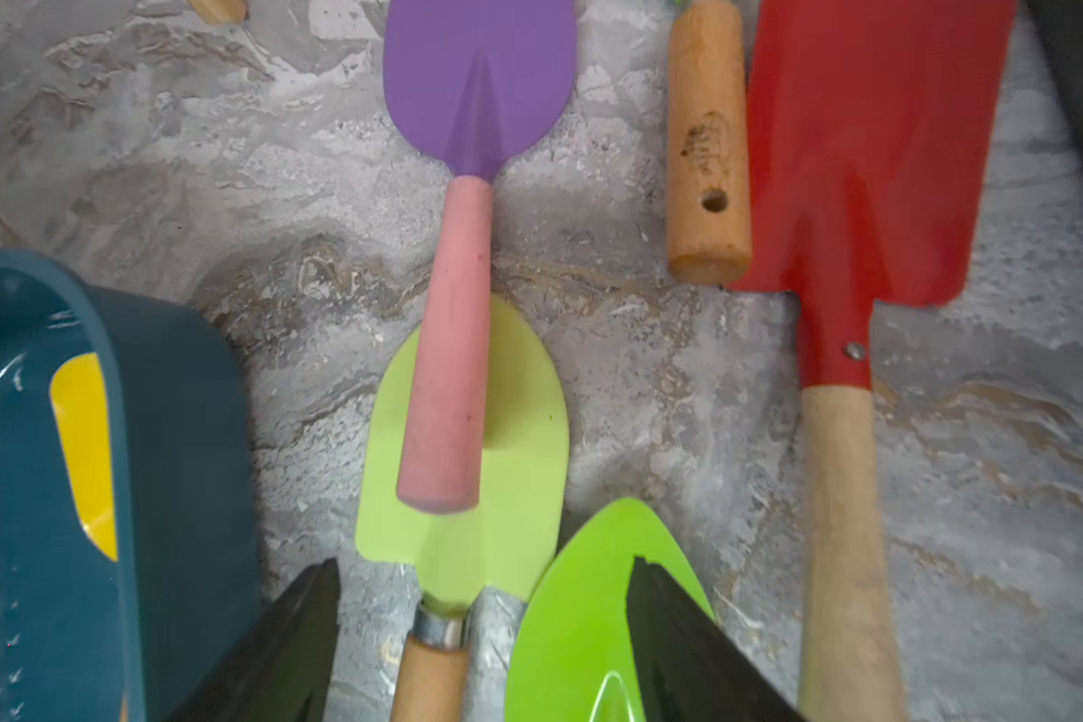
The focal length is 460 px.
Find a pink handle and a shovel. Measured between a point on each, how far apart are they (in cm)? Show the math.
Pink handle: at (447, 401), depth ~ 14.0 cm
Shovel: at (878, 62), depth ~ 13.8 cm
Gap in the image plane ~ 16.1 cm
Depth gap = 14.0 - 13.8 = 0.2 cm
Total distance = sqrt(gap in the image plane**2 + depth gap**2) = sqrt(16.1**2 + 0.2**2) = 16.1 cm
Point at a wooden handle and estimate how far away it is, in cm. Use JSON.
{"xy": [709, 217], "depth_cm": 12.6}
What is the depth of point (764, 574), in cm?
15.0
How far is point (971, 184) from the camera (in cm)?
13.6
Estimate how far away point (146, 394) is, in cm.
13.5
